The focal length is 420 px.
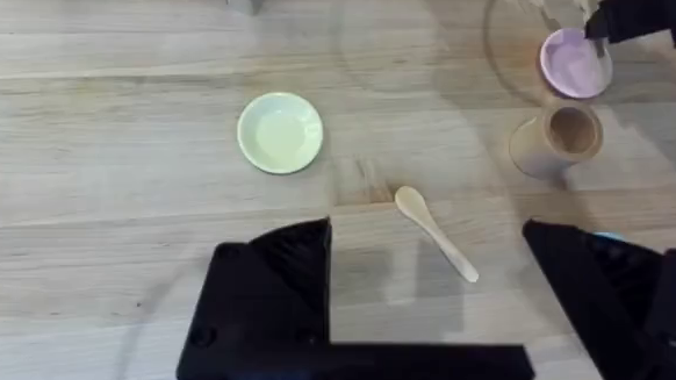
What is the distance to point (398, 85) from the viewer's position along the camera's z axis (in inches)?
17.10

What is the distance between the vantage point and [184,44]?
417 millimetres

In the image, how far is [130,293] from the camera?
36.2cm

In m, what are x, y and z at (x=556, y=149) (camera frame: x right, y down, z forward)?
(0.192, -0.036, 0.374)

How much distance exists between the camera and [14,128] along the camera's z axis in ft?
1.250

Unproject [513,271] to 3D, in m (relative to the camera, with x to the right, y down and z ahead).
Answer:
(0.169, 0.078, 0.407)

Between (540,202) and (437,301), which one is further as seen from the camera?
(540,202)

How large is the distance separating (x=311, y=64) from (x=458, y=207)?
203 millimetres

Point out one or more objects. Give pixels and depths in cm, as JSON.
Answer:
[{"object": "pale yellow-green plate", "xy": [279, 133], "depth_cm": 40.5}, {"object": "tan-brown container", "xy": [558, 140], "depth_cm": 41.2}, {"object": "small pink plate", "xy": [570, 63], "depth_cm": 45.5}, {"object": "wooden spoon", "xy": [434, 231], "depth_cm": 40.1}]

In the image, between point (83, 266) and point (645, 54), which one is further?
point (645, 54)

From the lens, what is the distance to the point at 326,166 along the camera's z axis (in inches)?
16.04

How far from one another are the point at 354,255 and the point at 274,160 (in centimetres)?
11.6

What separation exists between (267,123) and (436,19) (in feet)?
0.704

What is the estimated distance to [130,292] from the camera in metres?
0.363

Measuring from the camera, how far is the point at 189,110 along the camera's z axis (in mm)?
403

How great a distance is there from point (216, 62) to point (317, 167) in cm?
14.4

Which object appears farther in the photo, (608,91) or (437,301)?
(608,91)

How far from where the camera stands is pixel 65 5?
41.1 cm
